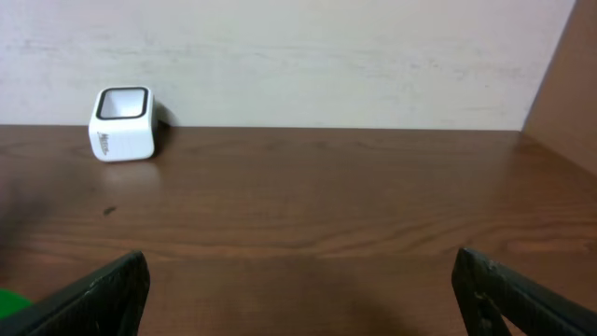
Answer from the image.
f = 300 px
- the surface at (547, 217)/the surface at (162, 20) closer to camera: The surface at (547, 217)
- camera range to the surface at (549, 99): 58 centimeters
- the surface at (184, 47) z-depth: 53 centimeters
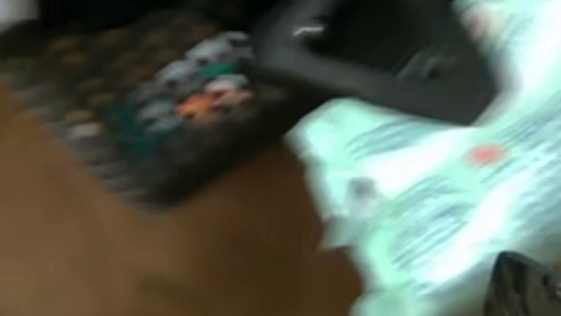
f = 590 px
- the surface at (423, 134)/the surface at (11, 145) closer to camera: The surface at (423, 134)
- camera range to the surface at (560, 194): 13 centimeters
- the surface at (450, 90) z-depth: 16 centimeters
